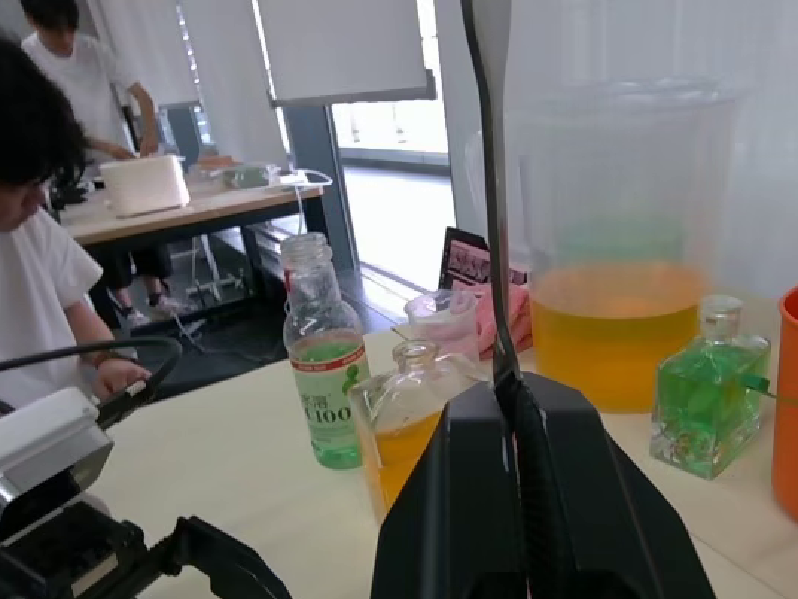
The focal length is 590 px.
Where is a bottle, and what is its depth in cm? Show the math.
Pixel: (706, 416)
Opposite edges: (697, 474), (723, 295)
Size in pixels = sqrt((723 - 697)^2 + (474 - 295)^2) = 181 px
Physical size ≈ 14.1 cm
Distance from the camera = focal length * physical size / size in pixels = 590 * 14.1 / 181 = 46.0 cm
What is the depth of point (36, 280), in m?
0.935
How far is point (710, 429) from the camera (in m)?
0.431
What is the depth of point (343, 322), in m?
0.480
